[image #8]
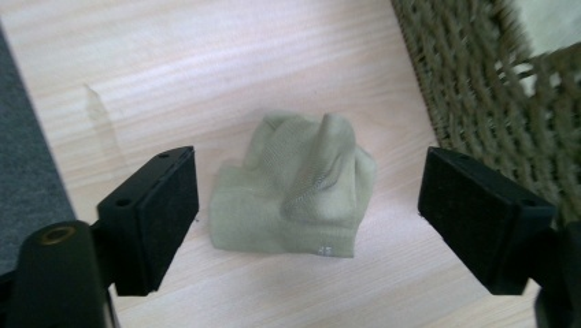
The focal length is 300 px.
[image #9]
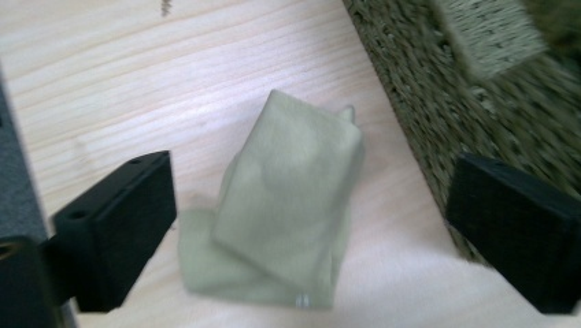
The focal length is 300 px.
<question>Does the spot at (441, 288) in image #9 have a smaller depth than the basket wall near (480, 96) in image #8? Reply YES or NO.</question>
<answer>NO</answer>
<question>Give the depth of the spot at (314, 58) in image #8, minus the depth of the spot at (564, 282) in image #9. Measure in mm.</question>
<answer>124 millimetres</answer>
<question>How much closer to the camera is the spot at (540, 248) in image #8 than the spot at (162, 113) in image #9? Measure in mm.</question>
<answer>116 millimetres</answer>
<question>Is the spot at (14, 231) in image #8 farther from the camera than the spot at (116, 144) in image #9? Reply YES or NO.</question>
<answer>YES</answer>
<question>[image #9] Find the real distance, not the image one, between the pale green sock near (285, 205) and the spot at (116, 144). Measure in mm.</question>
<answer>115 millimetres</answer>
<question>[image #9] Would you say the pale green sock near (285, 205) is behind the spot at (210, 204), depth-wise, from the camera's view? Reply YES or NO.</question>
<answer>NO</answer>
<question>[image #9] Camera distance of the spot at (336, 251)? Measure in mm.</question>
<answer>178 millimetres</answer>
